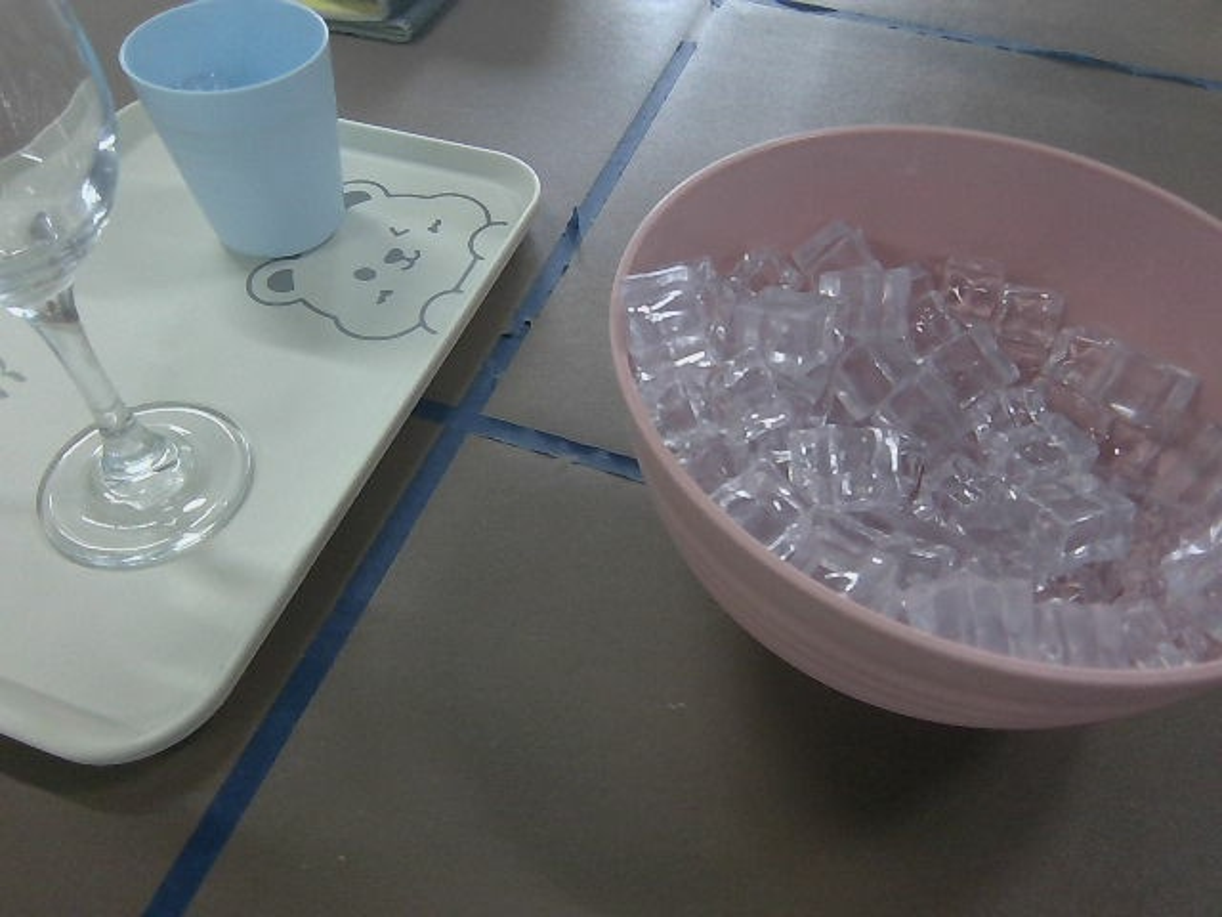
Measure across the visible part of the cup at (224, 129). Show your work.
Real span: about 6.6 cm
Opposite edges: (162, 137), (336, 117)
Apparent span = sqrt((336 - 162)^2 + (137 - 117)^2) = 175 px
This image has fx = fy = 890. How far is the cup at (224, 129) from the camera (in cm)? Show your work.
Distance = focal length * real span / apparent span = 890 * 6.6 / 175 = 33.6 cm
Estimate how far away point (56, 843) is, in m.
0.24
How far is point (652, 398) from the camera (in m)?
0.22
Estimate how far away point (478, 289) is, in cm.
36.0
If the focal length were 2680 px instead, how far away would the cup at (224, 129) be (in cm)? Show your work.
Distance = focal length * real span / apparent span = 2680 * 6.6 / 175 = 101.1 cm
